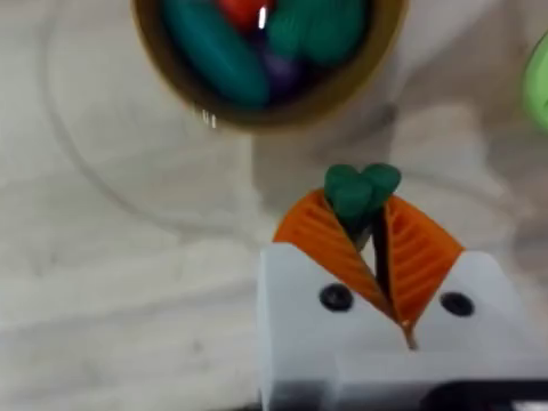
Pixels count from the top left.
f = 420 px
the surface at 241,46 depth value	9.7 inches
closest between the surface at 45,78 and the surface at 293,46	The surface at 293,46
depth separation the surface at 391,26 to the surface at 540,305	6.7 inches
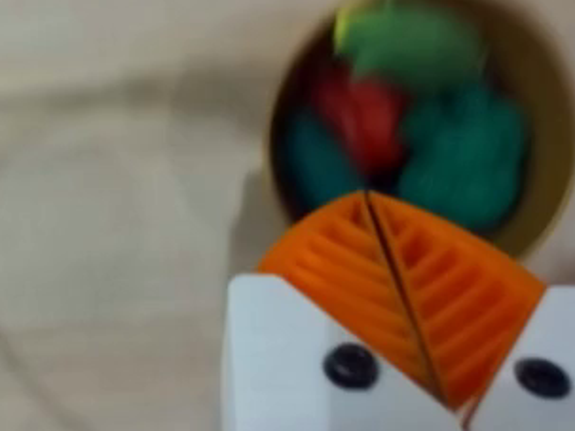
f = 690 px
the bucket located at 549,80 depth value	12.8 inches
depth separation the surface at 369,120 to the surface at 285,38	2.6 inches
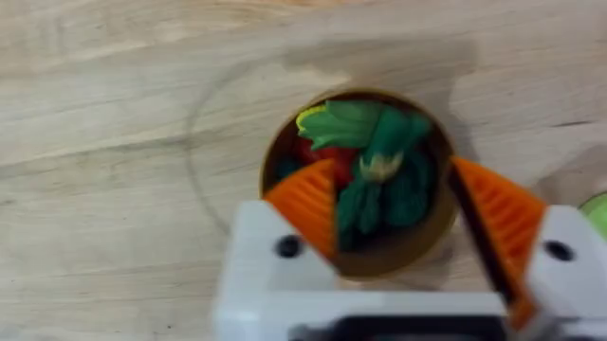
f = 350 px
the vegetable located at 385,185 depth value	10.0 inches
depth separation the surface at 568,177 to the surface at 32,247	3.8 inches
